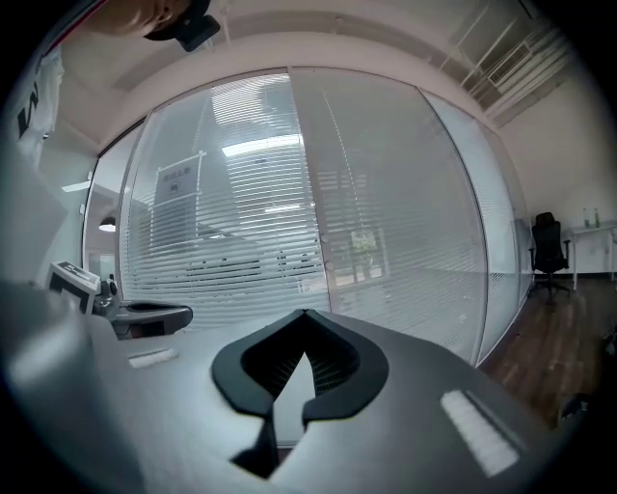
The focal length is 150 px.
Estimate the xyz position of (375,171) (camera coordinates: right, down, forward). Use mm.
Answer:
(237, -264, 467)

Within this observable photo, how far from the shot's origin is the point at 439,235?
1.520 ft

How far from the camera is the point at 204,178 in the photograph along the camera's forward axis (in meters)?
0.426

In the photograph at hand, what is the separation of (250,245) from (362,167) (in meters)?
0.464

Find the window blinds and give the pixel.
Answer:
(241, 222)

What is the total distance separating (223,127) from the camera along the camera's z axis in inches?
17.49

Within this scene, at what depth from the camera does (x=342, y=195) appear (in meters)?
0.454

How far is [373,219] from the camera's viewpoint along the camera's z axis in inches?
17.85

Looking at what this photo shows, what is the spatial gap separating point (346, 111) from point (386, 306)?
78.1 centimetres

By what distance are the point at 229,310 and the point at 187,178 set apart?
500 mm

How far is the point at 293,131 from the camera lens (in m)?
0.460

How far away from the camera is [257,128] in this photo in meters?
0.452

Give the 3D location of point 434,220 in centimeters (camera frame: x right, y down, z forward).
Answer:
(48.9, -9.5, 46.6)

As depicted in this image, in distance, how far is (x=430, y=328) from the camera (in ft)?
1.422

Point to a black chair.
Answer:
(548, 254)

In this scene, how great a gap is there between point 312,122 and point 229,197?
42.4 centimetres
